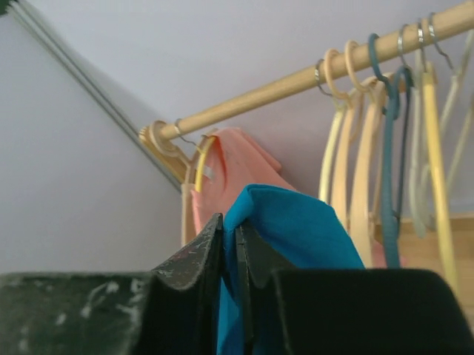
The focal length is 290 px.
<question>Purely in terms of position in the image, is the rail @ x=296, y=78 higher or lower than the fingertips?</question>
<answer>Higher.</answer>
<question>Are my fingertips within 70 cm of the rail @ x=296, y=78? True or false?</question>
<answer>True.</answer>
